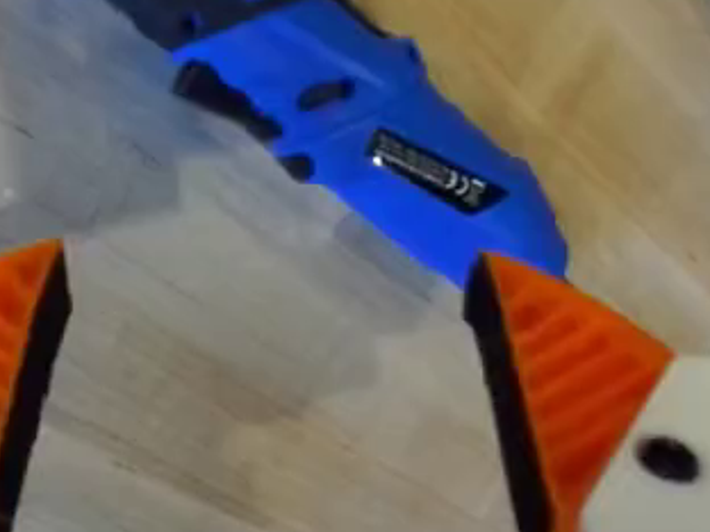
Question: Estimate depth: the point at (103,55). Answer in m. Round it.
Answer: About 0.24 metres

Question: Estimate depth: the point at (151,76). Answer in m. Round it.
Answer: About 0.25 metres

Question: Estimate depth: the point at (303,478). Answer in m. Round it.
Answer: About 0.32 metres

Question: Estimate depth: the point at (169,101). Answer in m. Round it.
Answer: About 0.26 metres

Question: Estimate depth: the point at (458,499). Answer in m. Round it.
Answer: About 0.36 metres

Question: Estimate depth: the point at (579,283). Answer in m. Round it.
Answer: About 0.35 metres

